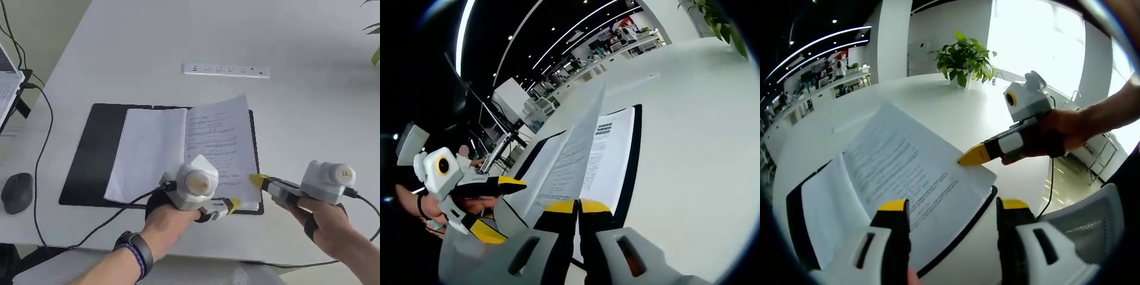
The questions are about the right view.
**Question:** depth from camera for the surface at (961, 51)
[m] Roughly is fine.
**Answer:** 0.59 meters

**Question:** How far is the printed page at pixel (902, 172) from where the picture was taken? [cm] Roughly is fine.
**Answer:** 19 centimeters

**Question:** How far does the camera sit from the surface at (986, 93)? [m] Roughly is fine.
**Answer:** 0.71 meters

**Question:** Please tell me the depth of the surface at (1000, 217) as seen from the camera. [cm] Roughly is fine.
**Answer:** 8 centimeters

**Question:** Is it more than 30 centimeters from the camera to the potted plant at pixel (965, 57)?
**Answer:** yes

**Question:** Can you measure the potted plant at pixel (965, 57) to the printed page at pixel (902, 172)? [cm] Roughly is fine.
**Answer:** 66 centimeters

